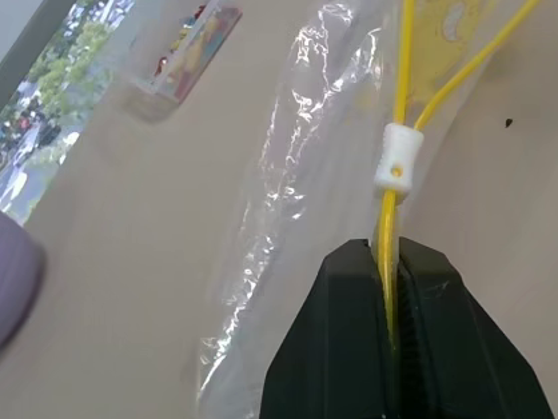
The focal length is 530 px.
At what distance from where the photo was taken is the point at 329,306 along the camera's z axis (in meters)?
0.07

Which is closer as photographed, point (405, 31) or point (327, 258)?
point (327, 258)

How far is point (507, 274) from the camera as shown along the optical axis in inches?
5.31

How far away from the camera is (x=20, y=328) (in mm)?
377

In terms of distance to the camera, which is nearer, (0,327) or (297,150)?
(297,150)

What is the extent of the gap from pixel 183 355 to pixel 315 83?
0.13 meters

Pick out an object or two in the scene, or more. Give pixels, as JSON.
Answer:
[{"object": "flimsy clear plastic bag", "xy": [314, 158]}]

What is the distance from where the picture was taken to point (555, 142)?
0.471ft

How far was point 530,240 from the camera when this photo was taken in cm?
13.5

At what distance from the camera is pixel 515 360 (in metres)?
0.06

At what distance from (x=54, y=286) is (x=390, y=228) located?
0.34 metres

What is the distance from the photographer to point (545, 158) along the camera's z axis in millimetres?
144

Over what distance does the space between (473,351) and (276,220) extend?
6.21 inches

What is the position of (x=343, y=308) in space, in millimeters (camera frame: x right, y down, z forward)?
(9, 14, 71)

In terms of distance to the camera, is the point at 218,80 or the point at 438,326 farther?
the point at 218,80

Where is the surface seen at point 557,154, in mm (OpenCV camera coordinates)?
(78, -16, 142)

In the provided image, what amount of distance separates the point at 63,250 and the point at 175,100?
0.14 meters

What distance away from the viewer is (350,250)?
0.281 feet
